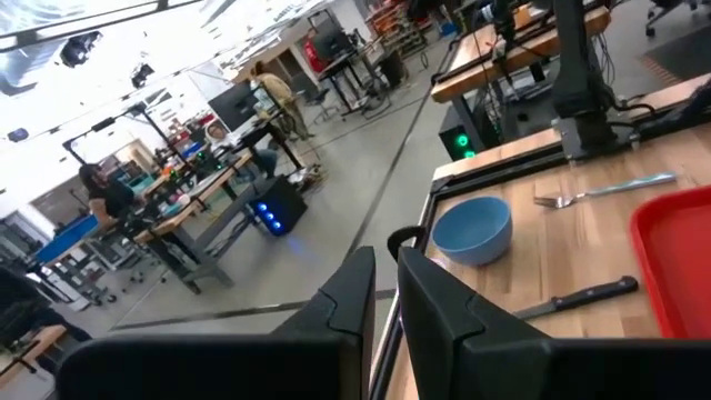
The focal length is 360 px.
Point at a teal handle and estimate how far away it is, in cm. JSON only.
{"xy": [668, 177], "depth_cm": 56.9}
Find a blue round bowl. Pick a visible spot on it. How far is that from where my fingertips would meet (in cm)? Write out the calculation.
Where the fingertips would meet: at (391, 265), depth ≈ 11.0 cm
Blue round bowl: at (472, 231), depth ≈ 70.5 cm
Forward = object depth - fingertip depth = 70.5 - 11.0 = 59.5 cm
Right of the fingertips ≈ 21.5 cm
Down from the fingertips ≈ 3.7 cm
Total distance = sqrt(forward^2 + right^2 + down^2) = sqrt(59.5^2 + 21.5^2 + 3.7^2) = 63.4 cm
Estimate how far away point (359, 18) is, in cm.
553.9
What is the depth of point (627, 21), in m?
3.336
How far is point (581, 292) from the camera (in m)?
0.491
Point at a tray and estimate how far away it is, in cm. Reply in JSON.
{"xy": [670, 227], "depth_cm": 50.3}
